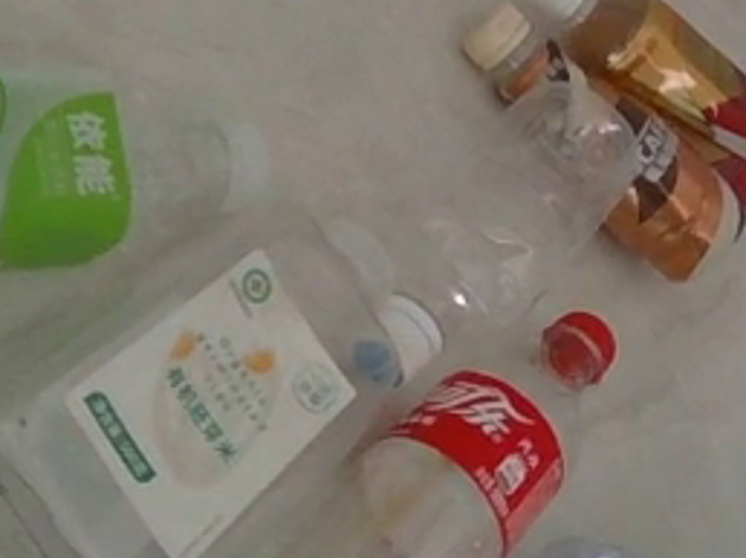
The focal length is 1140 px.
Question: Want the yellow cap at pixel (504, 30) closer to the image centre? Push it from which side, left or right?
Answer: Right.

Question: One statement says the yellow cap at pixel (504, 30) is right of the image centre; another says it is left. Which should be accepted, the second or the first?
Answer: The first.

